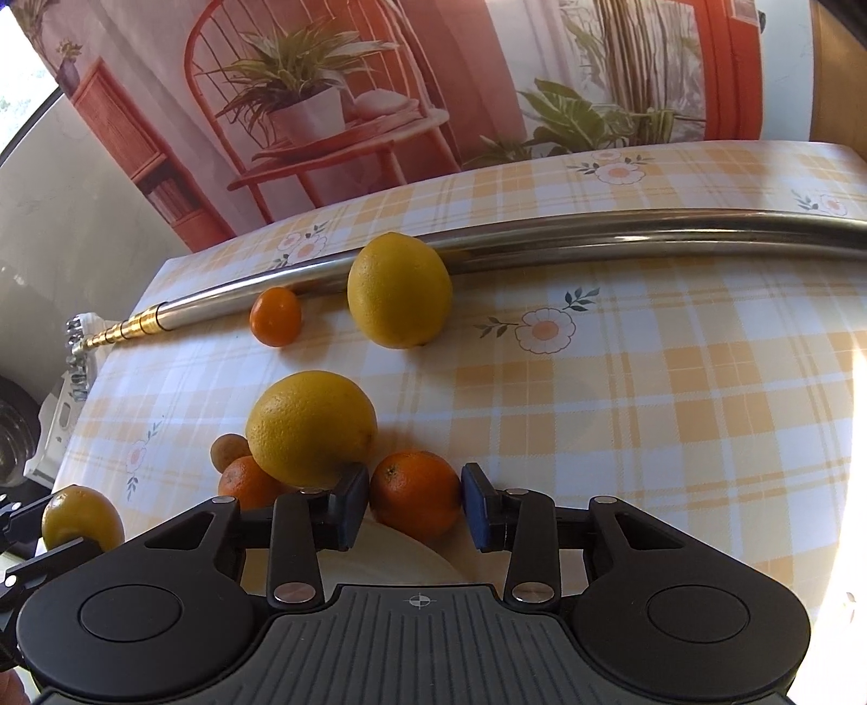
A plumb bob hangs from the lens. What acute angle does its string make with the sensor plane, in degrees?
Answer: roughly 48°
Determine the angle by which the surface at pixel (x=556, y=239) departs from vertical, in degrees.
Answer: roughly 37°
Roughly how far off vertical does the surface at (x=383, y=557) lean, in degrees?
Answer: roughly 50°
